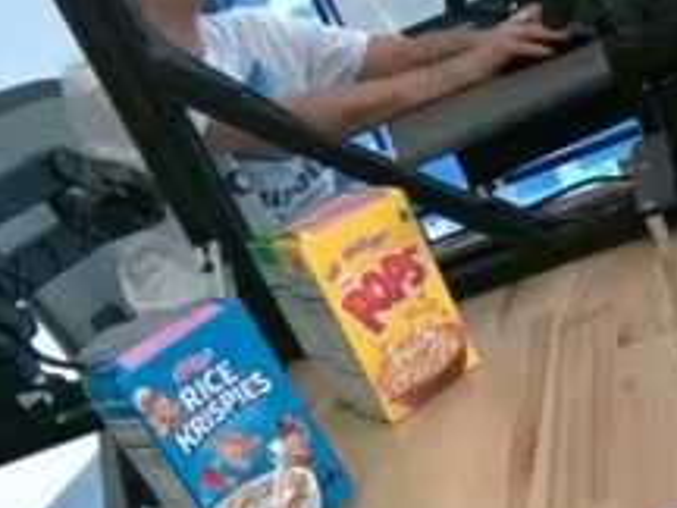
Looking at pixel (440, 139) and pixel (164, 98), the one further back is pixel (440, 139).
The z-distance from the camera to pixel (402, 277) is 62.3 cm.
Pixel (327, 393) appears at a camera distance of 73.2 cm.
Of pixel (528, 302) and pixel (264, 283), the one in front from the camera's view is pixel (528, 302).
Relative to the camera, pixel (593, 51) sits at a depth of 114.7 cm.
